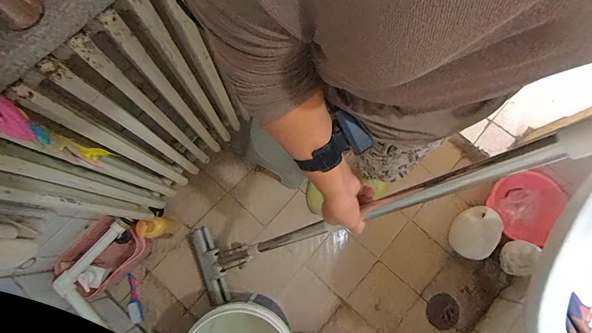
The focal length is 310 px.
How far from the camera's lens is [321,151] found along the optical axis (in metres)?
0.403

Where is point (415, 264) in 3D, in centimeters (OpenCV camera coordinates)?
(46.3, 37.8, 121.4)

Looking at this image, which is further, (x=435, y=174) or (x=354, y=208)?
(x=435, y=174)

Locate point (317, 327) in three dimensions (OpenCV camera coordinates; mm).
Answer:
(78, 584, 1140)

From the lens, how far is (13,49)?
37.0cm

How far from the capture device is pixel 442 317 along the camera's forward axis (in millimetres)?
1164

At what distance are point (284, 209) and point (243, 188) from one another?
180 millimetres

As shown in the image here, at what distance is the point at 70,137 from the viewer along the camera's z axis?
52.0cm

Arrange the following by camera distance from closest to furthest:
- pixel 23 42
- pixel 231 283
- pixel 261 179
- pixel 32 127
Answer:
pixel 23 42 → pixel 32 127 → pixel 231 283 → pixel 261 179

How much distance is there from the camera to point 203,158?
103.3cm

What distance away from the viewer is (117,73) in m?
0.513

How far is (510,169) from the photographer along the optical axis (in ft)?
1.042

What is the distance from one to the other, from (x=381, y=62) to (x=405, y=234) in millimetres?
1071

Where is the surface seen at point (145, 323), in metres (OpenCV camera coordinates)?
(-0.530, 0.555, 1.107)

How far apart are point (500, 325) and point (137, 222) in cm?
118.9

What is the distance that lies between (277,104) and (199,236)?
90.6 cm

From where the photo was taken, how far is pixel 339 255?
4.010ft

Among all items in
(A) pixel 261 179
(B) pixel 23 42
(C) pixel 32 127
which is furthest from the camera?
(A) pixel 261 179

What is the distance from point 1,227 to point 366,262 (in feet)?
3.509

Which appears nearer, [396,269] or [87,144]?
[87,144]

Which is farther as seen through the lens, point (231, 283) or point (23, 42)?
point (231, 283)

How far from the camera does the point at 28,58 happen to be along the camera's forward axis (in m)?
0.391

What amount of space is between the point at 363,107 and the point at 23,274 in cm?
104.9
